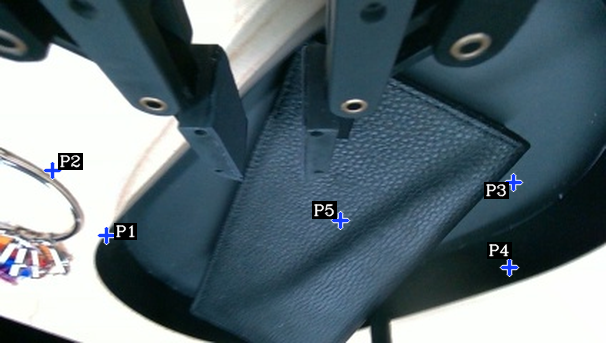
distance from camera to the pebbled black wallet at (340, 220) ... 15 cm
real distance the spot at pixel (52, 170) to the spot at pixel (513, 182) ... 25 cm
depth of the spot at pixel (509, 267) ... 15 cm
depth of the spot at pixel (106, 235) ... 17 cm
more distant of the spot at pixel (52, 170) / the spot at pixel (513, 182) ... the spot at pixel (52, 170)
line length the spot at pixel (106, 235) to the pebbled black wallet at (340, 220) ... 13 cm
